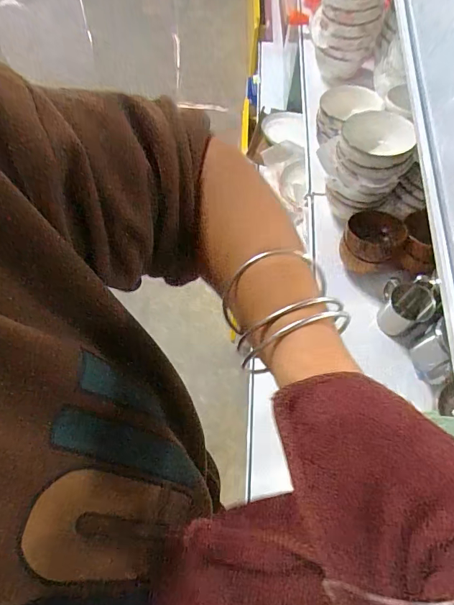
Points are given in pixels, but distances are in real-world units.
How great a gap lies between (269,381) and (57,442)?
0.712 m

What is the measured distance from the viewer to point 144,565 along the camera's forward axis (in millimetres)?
228

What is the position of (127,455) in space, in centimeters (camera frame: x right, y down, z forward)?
(-5.8, 8.9, 21.9)

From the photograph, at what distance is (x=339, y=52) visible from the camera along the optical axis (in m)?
0.964

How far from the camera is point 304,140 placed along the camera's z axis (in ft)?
4.327

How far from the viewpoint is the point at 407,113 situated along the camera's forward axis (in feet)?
2.574

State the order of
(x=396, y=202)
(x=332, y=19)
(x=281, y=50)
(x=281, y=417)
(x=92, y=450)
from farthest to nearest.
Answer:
(x=281, y=50)
(x=332, y=19)
(x=396, y=202)
(x=92, y=450)
(x=281, y=417)

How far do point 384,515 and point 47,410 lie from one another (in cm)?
15.0

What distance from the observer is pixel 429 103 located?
1.697 ft

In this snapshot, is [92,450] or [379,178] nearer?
[92,450]

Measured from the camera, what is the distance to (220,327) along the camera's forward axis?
58.90 inches

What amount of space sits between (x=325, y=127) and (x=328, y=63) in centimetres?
21.1

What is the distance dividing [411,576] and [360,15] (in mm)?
1044

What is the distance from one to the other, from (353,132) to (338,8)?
0.302m

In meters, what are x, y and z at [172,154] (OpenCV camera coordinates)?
(-0.033, -0.083, 0.251)

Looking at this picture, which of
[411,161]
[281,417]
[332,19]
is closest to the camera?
[281,417]

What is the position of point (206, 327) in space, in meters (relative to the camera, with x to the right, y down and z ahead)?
(-0.079, 0.103, 1.484)

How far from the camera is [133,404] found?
0.230 metres

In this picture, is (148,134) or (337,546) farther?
(148,134)

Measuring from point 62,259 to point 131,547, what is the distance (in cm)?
17.0

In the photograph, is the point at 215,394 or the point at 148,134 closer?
the point at 148,134

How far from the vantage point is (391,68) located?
34.86 inches

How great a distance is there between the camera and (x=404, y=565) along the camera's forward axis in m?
0.119
